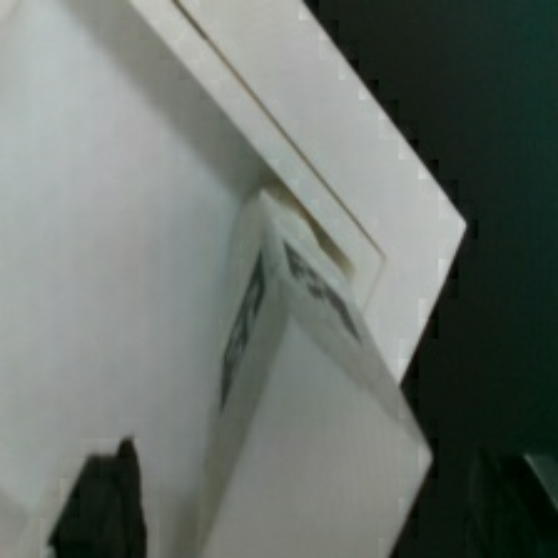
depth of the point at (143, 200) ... 0.15 metres
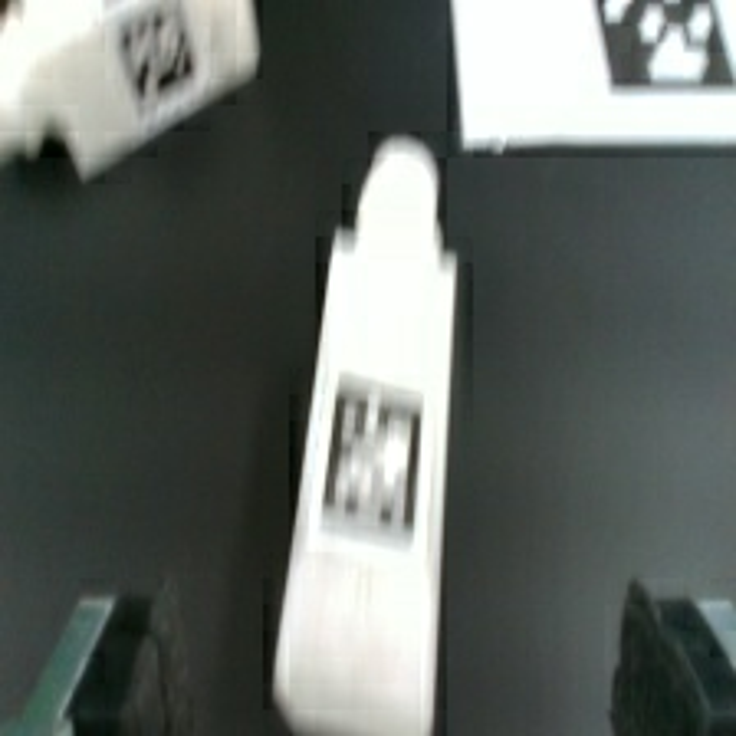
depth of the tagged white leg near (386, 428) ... 0.12 metres
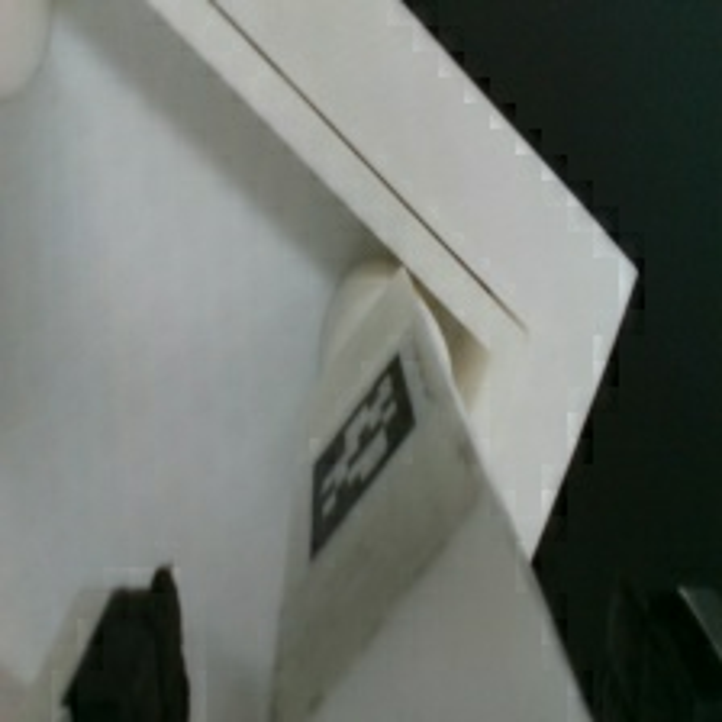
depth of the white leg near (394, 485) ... 0.07 metres
